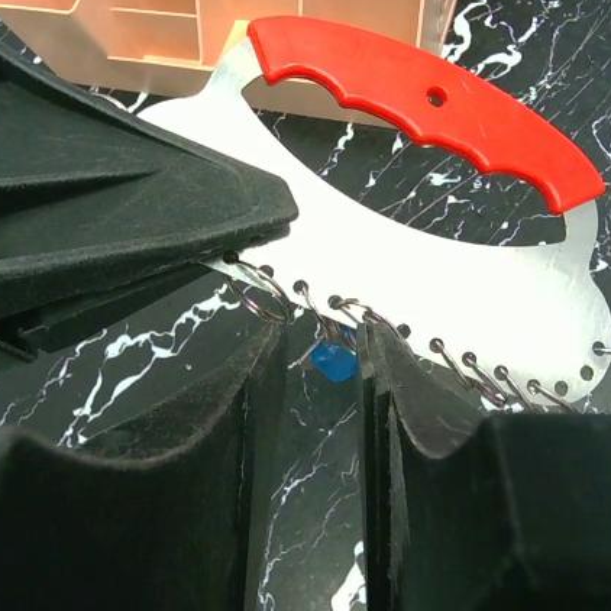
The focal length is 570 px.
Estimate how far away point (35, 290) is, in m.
0.122
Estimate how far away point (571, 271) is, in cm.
16.6
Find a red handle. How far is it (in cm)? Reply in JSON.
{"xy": [374, 74], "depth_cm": 16.4}
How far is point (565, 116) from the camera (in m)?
0.389
